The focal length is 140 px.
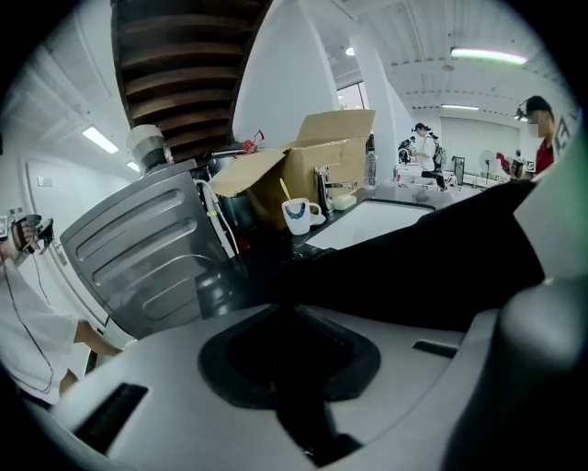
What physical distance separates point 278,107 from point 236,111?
3.160 feet

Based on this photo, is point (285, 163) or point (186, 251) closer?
point (186, 251)

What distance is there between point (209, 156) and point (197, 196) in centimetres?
123.1

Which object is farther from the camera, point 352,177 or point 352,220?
point 352,177

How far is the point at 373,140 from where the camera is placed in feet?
4.516

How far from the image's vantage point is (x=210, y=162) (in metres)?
1.222

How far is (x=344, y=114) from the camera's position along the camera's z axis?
0.736 metres

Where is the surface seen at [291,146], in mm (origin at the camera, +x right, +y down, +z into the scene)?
(-11, -655, 933)

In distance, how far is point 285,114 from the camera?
1.097m

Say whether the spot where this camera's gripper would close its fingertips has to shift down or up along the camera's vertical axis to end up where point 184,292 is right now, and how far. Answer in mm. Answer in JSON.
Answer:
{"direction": "down", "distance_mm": 154}

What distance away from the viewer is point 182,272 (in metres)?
0.387

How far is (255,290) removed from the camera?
9.76 inches

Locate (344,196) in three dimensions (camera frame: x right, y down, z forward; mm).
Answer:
(221, -164, 562)

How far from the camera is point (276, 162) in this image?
1.209 ft

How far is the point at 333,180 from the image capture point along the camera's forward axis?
22.34 inches

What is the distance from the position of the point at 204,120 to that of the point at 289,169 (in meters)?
1.843

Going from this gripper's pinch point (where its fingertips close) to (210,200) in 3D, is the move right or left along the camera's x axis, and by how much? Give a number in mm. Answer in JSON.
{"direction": "left", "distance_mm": 289}

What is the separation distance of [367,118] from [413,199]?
0.585 m

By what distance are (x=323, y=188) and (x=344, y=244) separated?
0.800 feet

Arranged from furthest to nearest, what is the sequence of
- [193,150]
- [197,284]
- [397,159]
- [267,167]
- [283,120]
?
1. [193,150]
2. [397,159]
3. [283,120]
4. [267,167]
5. [197,284]

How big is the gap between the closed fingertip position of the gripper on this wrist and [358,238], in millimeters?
292

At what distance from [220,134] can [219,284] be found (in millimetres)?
2282

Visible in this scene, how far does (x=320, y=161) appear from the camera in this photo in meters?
0.481

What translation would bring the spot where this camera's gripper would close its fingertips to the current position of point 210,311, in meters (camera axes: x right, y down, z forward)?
(-0.160, 0.089, 0.106)

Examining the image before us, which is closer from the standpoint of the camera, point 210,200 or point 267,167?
point 267,167

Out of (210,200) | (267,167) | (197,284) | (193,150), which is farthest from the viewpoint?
(193,150)

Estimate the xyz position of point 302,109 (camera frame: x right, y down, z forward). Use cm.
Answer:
(8.2, -108.2, 95.2)
